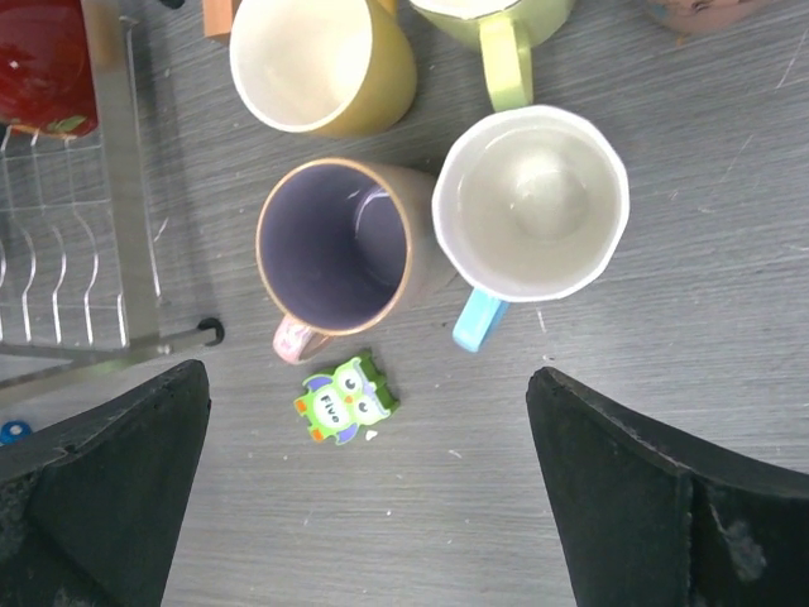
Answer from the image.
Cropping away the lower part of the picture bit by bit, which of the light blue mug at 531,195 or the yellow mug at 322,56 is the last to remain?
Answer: the yellow mug
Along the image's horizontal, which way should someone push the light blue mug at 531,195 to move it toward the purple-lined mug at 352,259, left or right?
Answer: left
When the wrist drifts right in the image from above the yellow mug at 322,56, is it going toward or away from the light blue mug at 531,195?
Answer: toward
